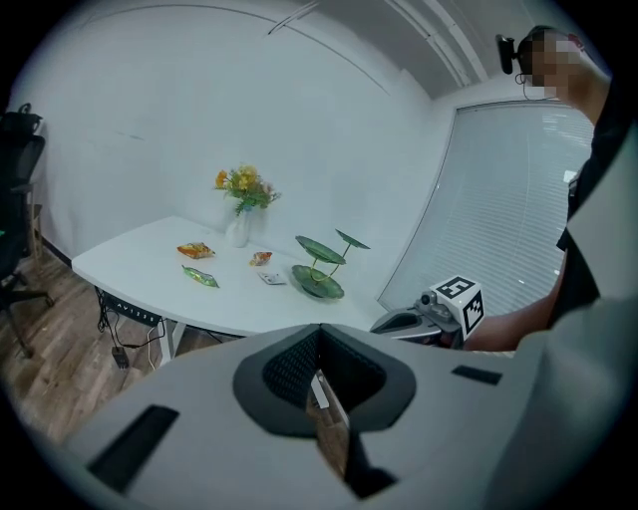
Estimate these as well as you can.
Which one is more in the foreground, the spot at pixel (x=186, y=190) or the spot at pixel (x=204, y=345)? spot at pixel (x=186, y=190)
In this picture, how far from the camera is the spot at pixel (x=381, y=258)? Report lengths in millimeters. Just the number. 901
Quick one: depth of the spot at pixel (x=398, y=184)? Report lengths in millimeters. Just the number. 800
